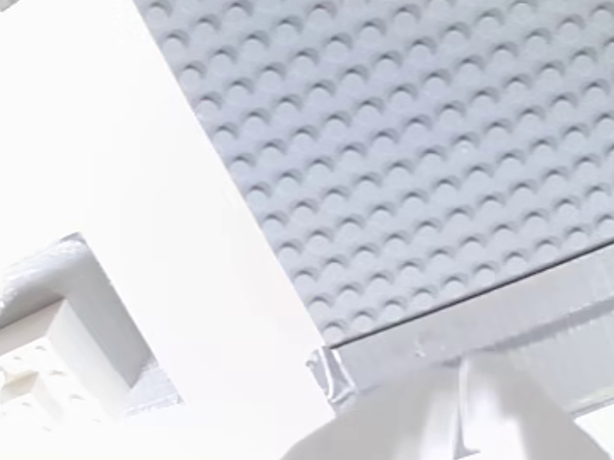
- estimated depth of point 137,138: 0.21 meters
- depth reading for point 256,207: 0.21 meters
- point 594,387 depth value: 0.23 meters
